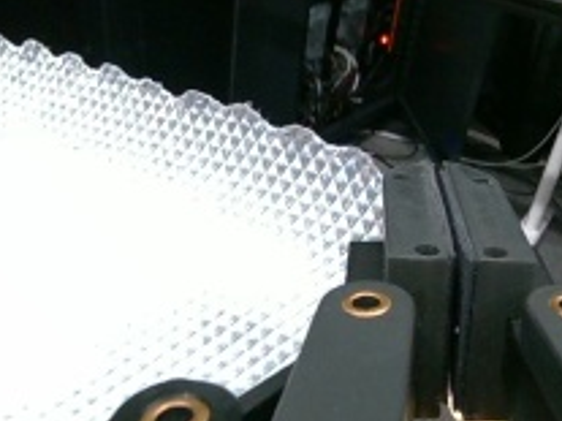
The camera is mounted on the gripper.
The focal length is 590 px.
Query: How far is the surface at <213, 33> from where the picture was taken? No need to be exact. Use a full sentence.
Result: The distance between the lens and the surface at <213, 33> is 1.5 meters.
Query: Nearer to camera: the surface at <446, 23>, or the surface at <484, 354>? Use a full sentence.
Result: Looking at the surface at <446, 23> and the surface at <484, 354>, the camera sits closer to the surface at <484, 354>.
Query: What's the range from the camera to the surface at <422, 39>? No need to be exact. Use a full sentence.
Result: From the look of it, the surface at <422, 39> is 1.8 meters from the camera.
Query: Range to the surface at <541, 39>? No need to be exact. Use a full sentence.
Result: The z-distance from the camera to the surface at <541, 39> is 1.7 meters.
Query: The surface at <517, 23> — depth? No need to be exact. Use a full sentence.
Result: The surface at <517, 23> appears at a camera distance of 1.7 meters.
